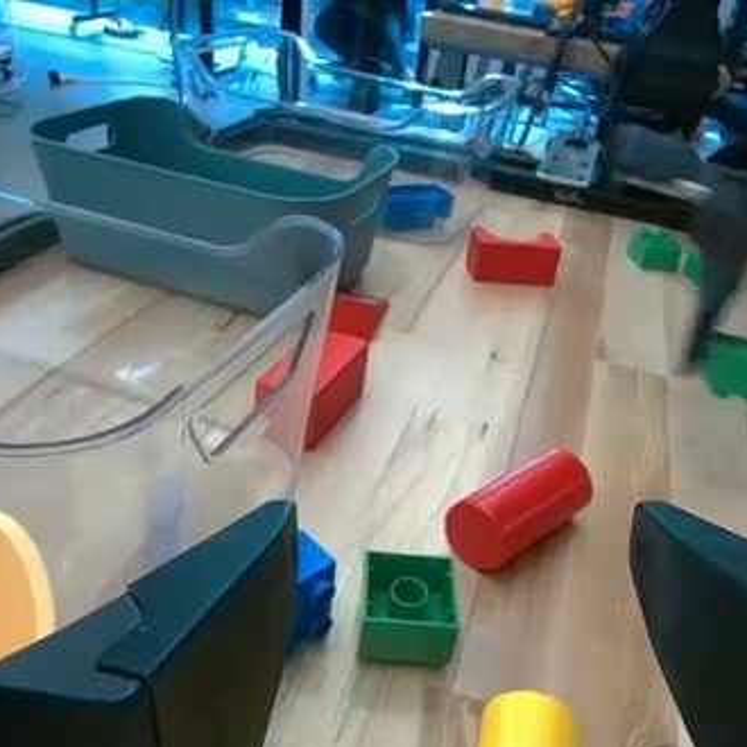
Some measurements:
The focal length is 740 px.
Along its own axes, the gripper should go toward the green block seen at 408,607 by 1 centimetre left and 9 centimetres down.
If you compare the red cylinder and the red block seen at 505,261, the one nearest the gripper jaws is the red cylinder.
